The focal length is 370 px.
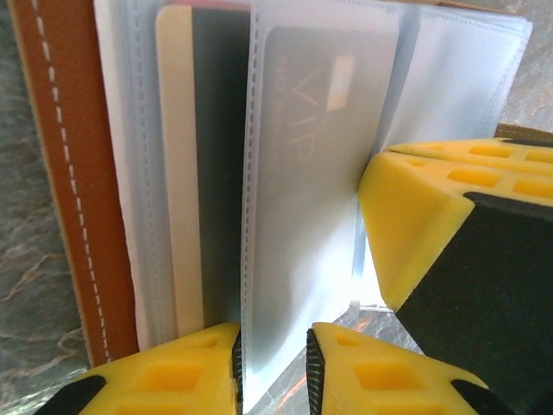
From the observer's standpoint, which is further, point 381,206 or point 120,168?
point 381,206

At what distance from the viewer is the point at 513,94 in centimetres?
16.8

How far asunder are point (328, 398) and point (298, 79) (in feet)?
0.21

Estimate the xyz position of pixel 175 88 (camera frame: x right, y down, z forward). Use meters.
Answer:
(-0.018, -0.021, 0.064)

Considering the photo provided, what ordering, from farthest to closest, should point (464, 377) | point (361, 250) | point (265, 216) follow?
point (361, 250), point (265, 216), point (464, 377)

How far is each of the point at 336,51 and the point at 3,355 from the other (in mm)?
93

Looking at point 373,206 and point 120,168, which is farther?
point 373,206

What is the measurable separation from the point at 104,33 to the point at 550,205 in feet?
0.27

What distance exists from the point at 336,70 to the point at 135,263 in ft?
0.20

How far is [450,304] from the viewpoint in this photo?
79 mm

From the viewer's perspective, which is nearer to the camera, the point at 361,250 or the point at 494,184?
the point at 494,184

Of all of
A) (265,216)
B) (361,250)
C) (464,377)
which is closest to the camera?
(464,377)

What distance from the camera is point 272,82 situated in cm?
7.3

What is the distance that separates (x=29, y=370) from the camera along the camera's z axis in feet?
0.24

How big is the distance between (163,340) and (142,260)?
0.02 m

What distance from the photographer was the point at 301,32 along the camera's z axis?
0.07 metres

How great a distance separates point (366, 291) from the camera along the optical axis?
0.14m

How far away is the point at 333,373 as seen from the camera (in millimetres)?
66

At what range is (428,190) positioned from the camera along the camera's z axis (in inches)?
3.12

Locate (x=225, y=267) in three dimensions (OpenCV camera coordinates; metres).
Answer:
(-0.012, 0.015, 0.088)

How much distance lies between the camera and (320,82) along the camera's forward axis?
0.08m

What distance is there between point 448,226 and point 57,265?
7.8 cm

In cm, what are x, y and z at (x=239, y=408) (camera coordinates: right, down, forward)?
(-0.9, 5.1, 9.3)
